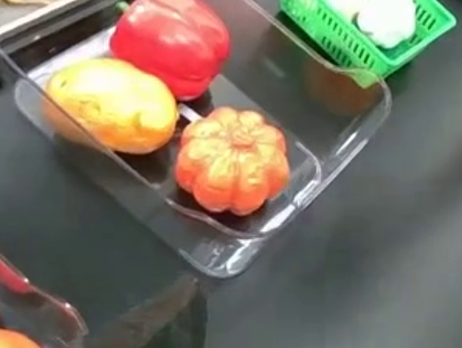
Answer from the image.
Operator: Compared with the orange pumpkin, does the yellow-orange fruit located at (112, 101) have more room between it and the photo's top edge?
Robot: No
Operator: Which way, right or left in the camera view, would the orange pumpkin need to slide to close the horizontal gap with the yellow-orange fruit located at (112, 101)?
Robot: Left
Operator: If a horizontal line swept down the image from its top edge, which would it touch first, the yellow-orange fruit located at (112, 101) or the orange pumpkin?
Robot: The yellow-orange fruit
Operator: Spin the picture a full turn in its own plane. Which side of the yellow-orange fruit located at (112, 101) is the orange pumpkin on then, left or right?
Robot: Right
